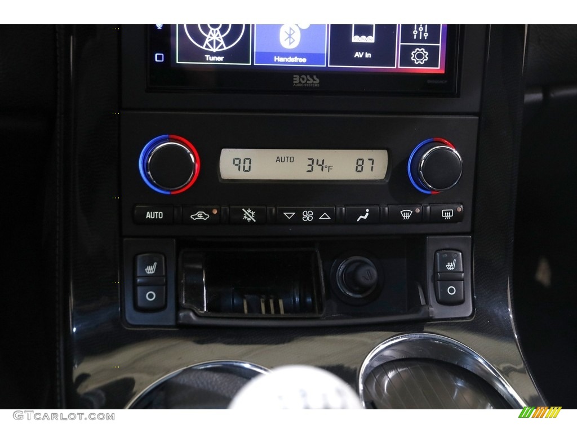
Question: Quick question, how long is the touchscreen display at pixel (302,56)?
Answer: 0.173 m

Question: Grasp planning: width of the temperature dial with red and blue ring at pixel (169,164)?
Answer: 0.035 m

Question: Along its longest axis, how long is the digital temperature readout at pixel (302,164)?
Answer: 0.097 m

